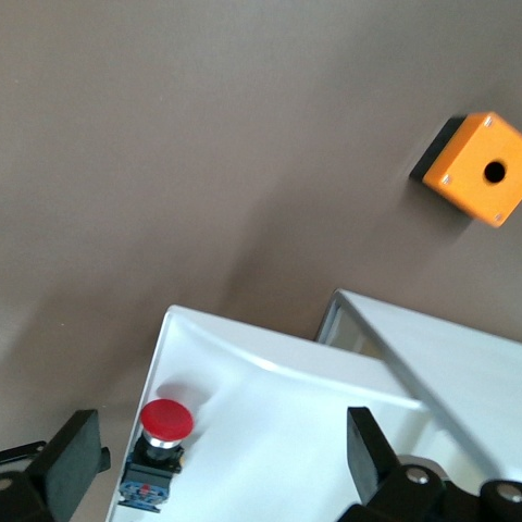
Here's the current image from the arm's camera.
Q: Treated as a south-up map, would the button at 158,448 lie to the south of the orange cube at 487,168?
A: no
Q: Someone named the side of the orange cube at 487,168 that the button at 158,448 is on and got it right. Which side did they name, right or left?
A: left
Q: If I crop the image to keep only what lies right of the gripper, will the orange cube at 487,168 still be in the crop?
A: yes
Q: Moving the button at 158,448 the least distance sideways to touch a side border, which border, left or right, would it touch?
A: left
